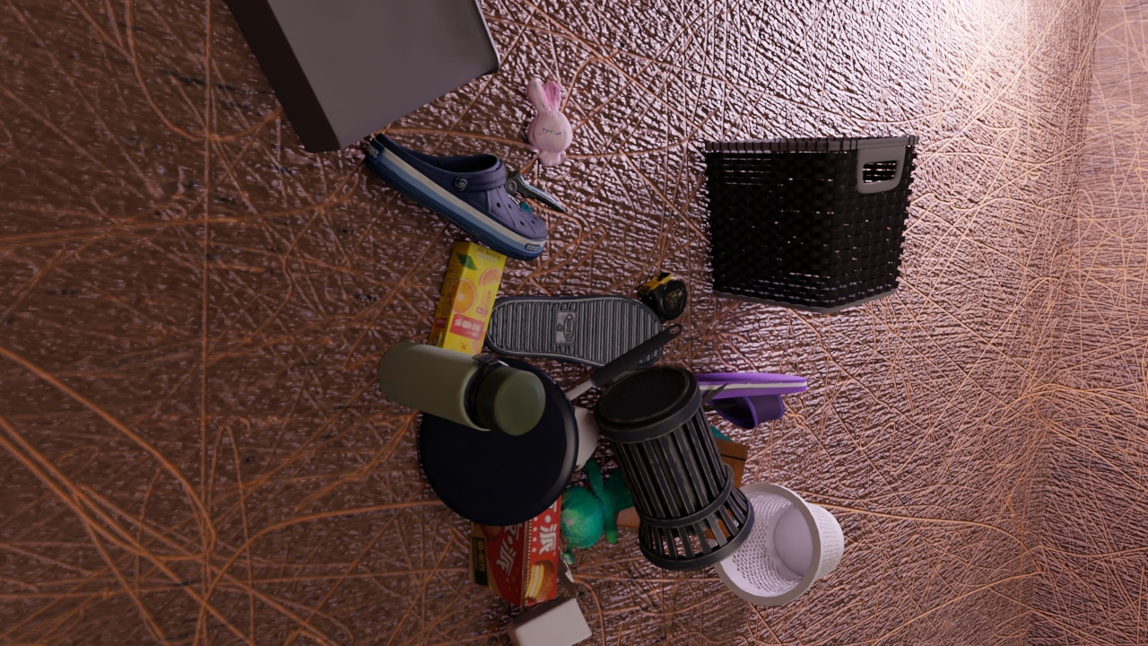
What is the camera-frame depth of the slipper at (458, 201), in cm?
94.9
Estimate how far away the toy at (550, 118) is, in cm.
105.9
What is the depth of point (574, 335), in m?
1.06
